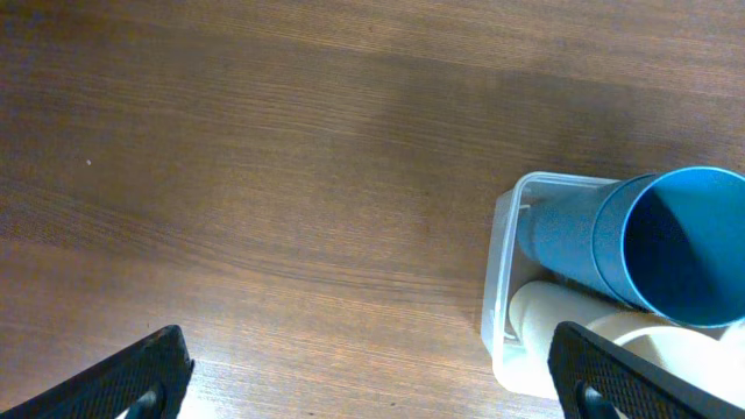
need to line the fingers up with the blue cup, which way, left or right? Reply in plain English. Right, that's it.
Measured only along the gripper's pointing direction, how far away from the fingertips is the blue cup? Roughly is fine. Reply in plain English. Estimated 19 centimetres.
